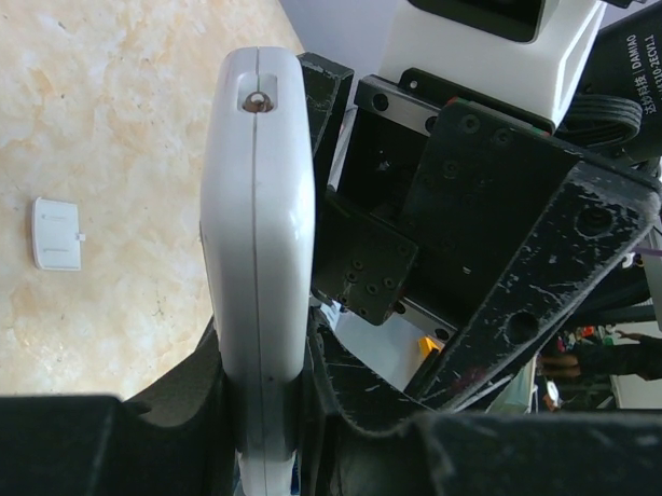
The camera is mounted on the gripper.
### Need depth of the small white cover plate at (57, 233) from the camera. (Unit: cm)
33 cm

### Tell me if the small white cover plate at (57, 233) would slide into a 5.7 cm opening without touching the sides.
yes

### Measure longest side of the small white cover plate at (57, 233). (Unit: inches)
2 in

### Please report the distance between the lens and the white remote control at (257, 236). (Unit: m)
0.07 m

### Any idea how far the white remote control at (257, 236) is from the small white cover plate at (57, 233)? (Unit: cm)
30 cm

